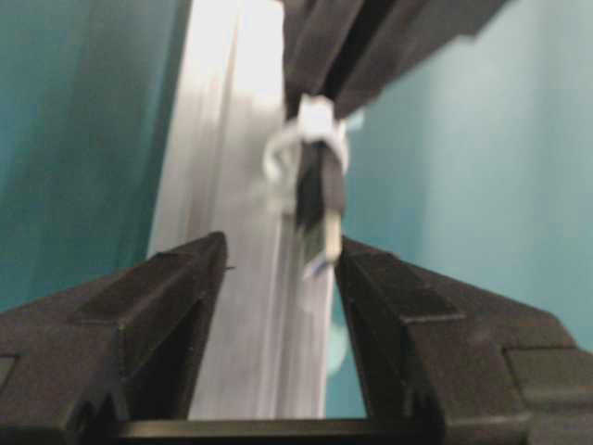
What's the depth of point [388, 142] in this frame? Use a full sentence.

Relative to the camera, point [388, 142] sits at a depth of 23.5 cm.

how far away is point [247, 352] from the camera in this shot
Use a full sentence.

Measured from the camera, point [247, 352] is 18.2 cm away.

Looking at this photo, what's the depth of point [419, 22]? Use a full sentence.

The picture puts point [419, 22] at a depth of 12.9 cm.

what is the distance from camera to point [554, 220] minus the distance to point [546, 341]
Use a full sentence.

The offset in depth of point [554, 220] relative to point [546, 341] is 15.2 cm.

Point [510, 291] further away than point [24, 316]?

Yes.

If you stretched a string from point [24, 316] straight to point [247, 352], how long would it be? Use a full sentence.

Point [24, 316] and point [247, 352] are 10.1 cm apart.

